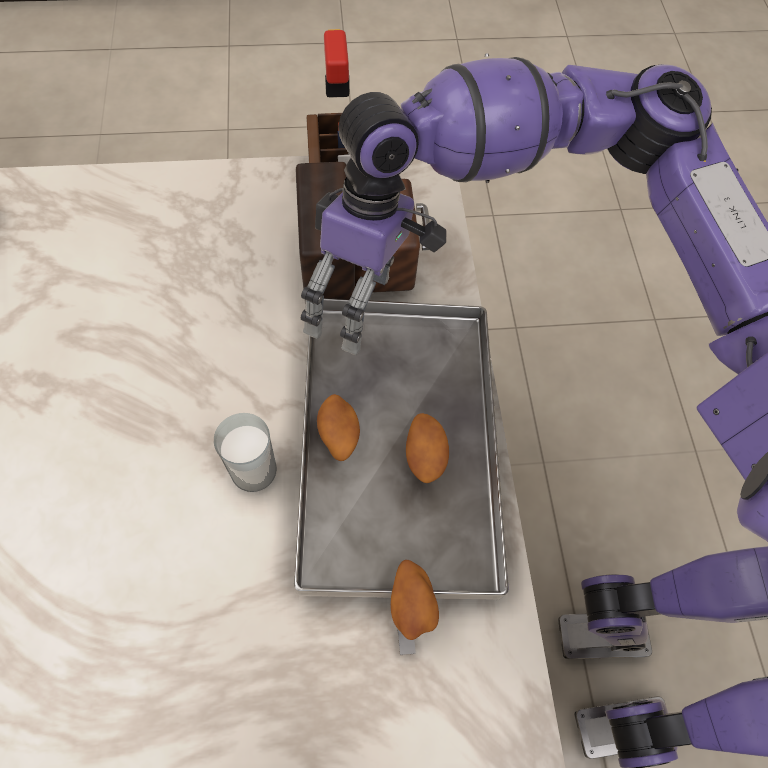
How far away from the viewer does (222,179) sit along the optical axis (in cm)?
127.4

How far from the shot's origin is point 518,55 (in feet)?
8.532

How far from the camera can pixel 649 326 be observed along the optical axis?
2.082 meters

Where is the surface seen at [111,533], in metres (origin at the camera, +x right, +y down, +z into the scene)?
(-0.377, 0.207, 0.977)

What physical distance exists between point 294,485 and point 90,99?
6.552 ft

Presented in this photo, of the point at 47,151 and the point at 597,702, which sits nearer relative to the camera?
the point at 597,702

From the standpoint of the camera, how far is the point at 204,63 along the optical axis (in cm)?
252.0

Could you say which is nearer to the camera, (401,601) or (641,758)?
(401,601)

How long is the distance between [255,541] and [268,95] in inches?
76.11

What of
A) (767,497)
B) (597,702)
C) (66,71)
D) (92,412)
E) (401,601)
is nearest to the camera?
(767,497)

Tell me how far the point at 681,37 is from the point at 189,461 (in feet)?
8.534

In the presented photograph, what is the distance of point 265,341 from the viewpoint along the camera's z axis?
1.125m

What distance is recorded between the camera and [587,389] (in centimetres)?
197.9

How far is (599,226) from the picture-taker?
2247mm

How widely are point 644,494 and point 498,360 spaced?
529 mm

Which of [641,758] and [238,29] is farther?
[238,29]

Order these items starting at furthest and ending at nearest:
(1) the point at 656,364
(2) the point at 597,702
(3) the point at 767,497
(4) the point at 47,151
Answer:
1. (4) the point at 47,151
2. (1) the point at 656,364
3. (2) the point at 597,702
4. (3) the point at 767,497

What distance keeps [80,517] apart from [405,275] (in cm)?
59.3

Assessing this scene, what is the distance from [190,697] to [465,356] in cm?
61.8

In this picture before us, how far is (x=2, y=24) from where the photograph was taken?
257.5cm

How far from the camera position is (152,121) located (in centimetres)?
238.3

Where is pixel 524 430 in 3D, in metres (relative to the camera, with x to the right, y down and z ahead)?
(0.381, 0.126, 1.914)

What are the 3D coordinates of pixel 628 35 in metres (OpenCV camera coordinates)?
(0.926, -1.320, 2.675)
